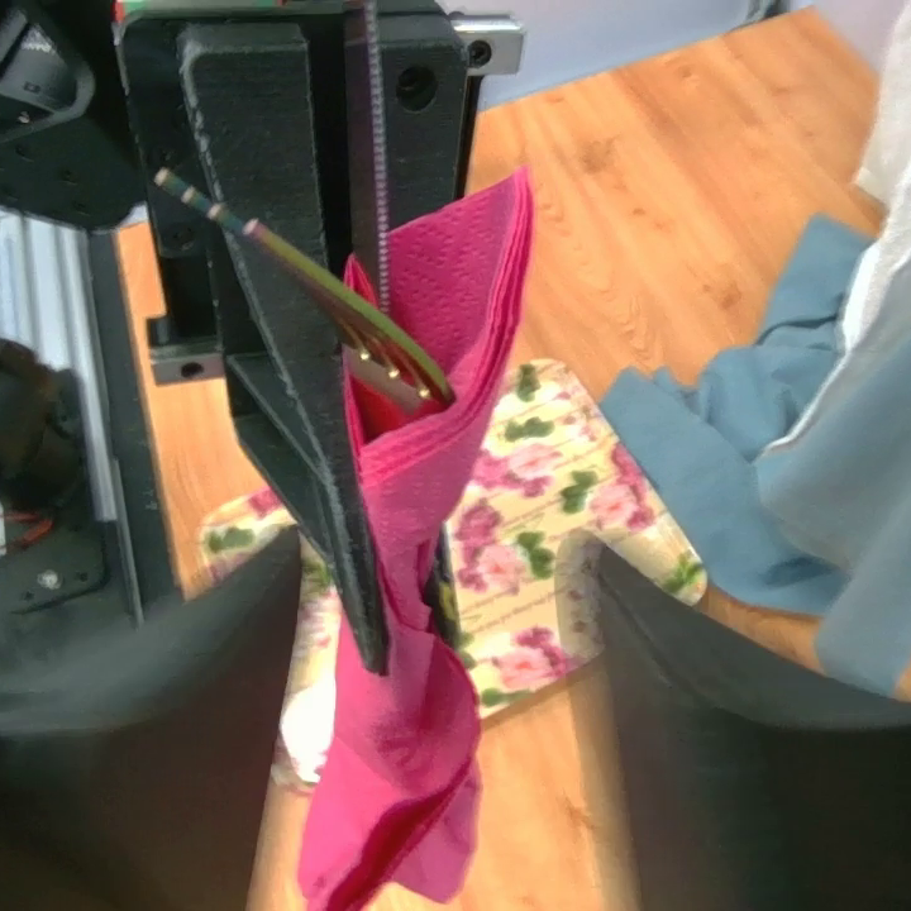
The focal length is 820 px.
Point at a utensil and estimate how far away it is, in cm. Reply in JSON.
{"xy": [376, 352], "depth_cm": 15.5}
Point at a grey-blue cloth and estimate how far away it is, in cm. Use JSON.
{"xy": [710, 456], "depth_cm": 52.8}
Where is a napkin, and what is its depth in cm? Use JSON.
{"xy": [423, 761], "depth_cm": 18.3}
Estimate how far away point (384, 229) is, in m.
0.156
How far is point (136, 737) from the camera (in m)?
0.070
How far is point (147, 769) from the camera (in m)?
0.072
